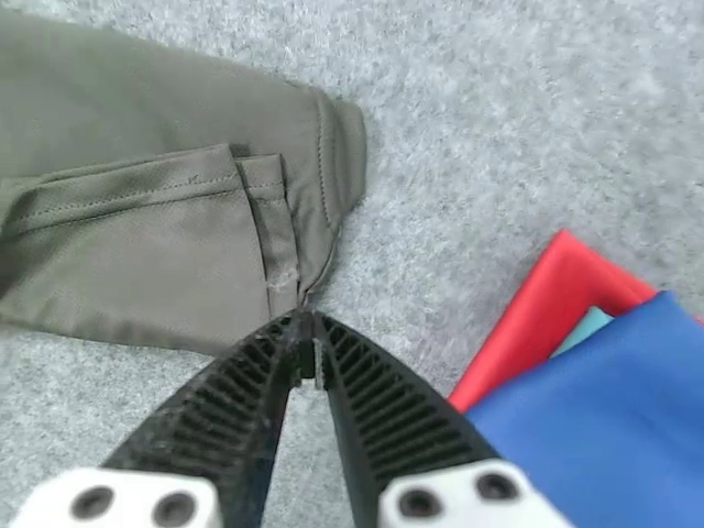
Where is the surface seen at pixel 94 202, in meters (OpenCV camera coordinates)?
(-0.111, -0.024, 0.221)

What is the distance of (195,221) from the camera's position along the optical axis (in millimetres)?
227

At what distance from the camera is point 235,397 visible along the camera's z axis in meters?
0.10

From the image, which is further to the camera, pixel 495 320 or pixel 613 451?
pixel 495 320

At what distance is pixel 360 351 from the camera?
0.12m

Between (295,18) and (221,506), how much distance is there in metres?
0.20

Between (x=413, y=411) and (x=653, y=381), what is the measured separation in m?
0.17

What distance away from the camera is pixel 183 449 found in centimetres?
8.5

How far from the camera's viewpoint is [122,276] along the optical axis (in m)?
0.23

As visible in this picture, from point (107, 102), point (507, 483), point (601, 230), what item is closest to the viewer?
point (507, 483)

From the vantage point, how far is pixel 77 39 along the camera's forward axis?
20.8cm

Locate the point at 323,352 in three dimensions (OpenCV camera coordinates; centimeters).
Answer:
(-0.5, 2.3, 12.1)

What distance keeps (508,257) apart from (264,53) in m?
0.15

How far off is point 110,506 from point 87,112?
0.19 metres

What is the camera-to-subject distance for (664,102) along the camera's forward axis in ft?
0.79

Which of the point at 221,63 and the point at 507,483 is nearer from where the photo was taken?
the point at 507,483

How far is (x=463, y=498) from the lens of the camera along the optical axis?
0.07m

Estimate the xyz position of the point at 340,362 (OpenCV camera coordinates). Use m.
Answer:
(-0.001, 0.024, 0.113)

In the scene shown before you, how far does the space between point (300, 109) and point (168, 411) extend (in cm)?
16.1

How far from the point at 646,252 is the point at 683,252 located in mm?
21

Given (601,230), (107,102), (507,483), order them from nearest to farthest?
1. (507,483)
2. (107,102)
3. (601,230)

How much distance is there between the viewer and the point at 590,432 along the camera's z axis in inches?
8.36
